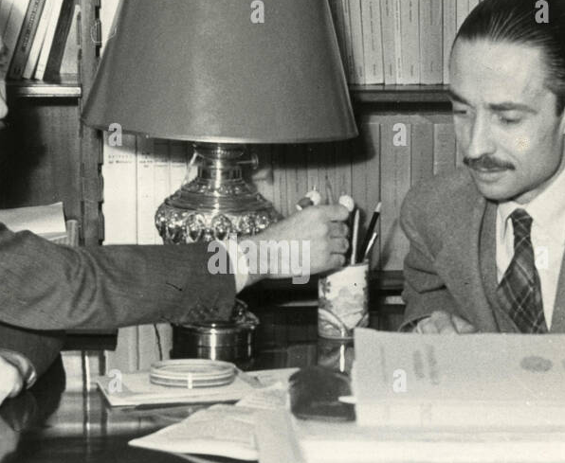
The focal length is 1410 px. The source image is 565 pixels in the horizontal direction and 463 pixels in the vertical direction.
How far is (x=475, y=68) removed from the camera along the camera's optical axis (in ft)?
6.33

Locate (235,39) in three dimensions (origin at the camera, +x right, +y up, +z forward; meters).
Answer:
(-0.07, 0.28, 2.03)

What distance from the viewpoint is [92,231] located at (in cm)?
261

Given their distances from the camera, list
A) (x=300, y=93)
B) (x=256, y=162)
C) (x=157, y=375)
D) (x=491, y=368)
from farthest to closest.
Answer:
(x=256, y=162)
(x=300, y=93)
(x=157, y=375)
(x=491, y=368)

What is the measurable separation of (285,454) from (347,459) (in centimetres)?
8

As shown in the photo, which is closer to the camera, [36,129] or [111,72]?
[111,72]

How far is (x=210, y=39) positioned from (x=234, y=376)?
1.72 feet

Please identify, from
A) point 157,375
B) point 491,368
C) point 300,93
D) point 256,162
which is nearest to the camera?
point 491,368

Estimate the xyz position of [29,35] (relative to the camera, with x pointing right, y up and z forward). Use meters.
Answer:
(-0.47, 0.36, 2.61)

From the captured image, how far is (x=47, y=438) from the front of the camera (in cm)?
154

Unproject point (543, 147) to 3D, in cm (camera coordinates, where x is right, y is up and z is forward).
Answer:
(36, 11, 193)

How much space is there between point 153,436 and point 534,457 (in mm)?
472

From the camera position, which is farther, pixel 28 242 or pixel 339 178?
pixel 339 178

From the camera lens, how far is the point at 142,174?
8.62ft

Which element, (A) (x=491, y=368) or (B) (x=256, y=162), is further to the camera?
(B) (x=256, y=162)

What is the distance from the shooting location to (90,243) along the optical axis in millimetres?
2618

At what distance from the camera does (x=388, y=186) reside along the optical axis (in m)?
2.76

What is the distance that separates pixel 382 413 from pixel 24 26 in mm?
1561

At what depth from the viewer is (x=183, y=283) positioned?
6.11 ft

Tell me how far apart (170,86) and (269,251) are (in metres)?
0.30

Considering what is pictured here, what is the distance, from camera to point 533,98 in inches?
75.6

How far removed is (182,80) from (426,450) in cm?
95

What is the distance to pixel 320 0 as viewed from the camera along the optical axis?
2.13 metres
